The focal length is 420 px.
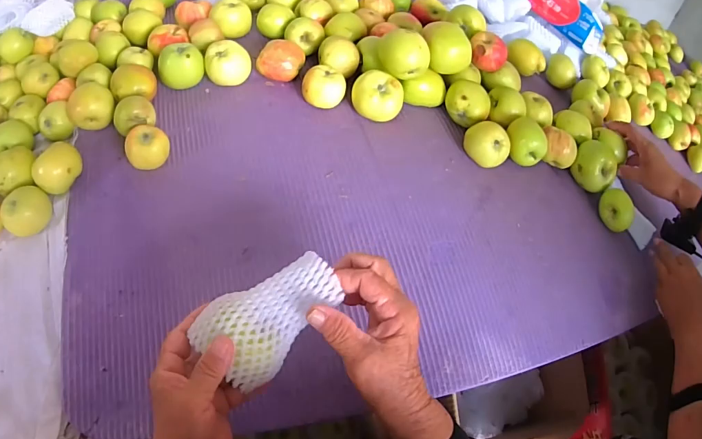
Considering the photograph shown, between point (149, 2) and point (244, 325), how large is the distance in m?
0.603

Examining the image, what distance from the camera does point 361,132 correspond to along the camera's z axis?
55.5cm

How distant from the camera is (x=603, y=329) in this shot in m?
0.476

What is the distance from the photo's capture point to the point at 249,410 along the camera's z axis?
1.136 ft

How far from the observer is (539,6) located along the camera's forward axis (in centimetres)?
75.0

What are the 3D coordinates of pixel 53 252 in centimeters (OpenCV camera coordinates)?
(-33.9, 3.0, 39.9)

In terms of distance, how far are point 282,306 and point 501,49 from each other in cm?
50.5

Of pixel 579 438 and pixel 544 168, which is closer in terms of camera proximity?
pixel 544 168

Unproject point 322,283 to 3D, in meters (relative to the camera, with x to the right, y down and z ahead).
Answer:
(-0.021, 0.047, 0.312)

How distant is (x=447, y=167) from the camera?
556 millimetres

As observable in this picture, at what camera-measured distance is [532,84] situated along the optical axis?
2.324 feet

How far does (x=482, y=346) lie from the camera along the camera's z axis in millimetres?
435

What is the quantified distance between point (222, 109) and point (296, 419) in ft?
1.294

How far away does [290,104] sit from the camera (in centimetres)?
56.0

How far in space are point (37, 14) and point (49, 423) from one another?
0.624m

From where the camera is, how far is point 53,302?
0.370 meters

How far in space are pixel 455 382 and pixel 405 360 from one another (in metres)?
0.151

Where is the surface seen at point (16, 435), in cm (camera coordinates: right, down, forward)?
(-30.9, 20.5, 26.9)

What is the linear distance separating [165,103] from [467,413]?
2.410 ft
